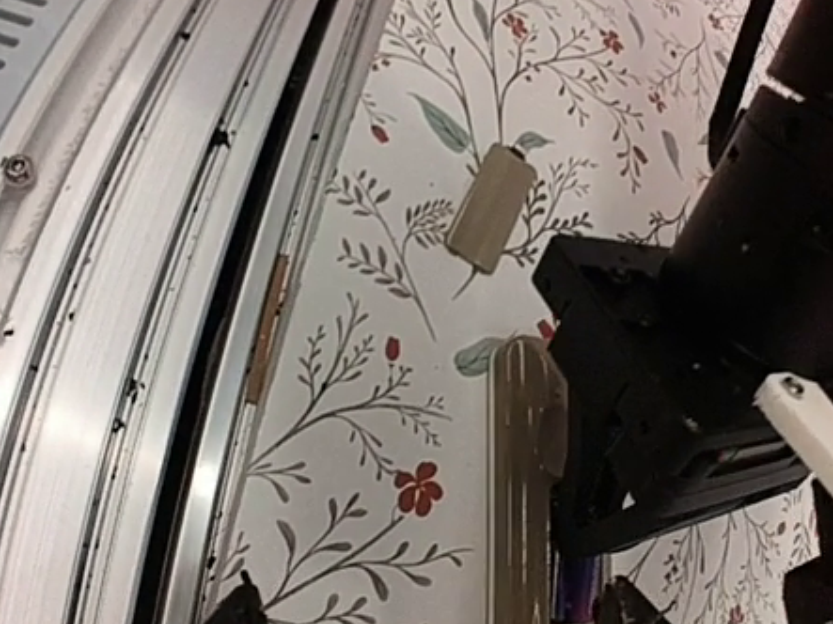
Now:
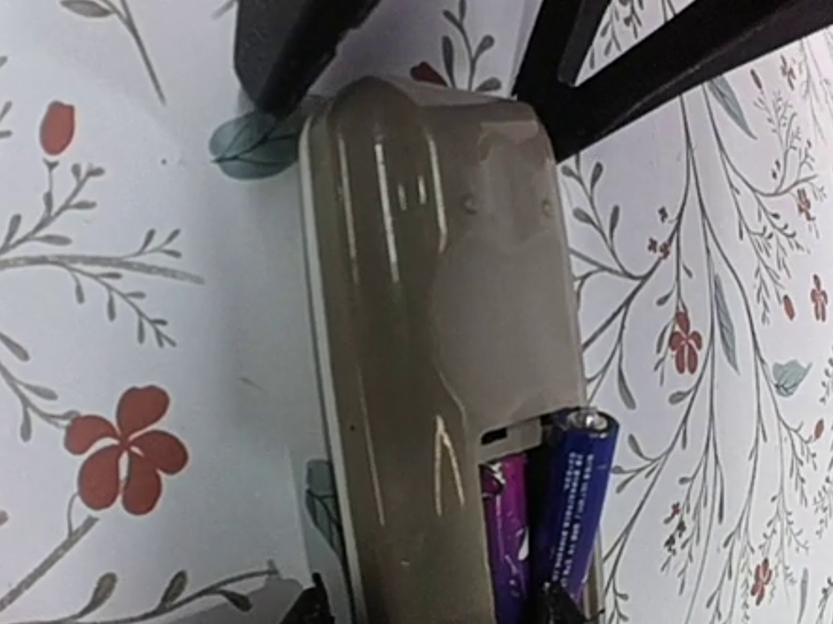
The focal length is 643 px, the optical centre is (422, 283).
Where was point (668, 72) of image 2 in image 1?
moved
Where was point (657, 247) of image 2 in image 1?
hidden
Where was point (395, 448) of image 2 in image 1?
[535, 488]
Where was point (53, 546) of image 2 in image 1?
[384, 527]
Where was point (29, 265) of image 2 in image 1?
[382, 407]
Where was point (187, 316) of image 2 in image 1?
[445, 434]
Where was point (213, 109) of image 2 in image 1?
[455, 344]
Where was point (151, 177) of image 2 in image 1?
[431, 373]
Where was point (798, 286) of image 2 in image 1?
hidden
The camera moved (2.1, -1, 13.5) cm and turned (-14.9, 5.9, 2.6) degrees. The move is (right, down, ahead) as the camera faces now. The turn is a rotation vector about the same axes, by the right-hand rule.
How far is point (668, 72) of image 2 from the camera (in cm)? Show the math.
Match in image 1: it moved, so can't triangulate
Estimated depth: about 10.2 cm
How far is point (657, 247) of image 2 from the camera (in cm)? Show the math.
Match in image 1: hidden, so can't triangulate
Estimated depth: about 15.4 cm
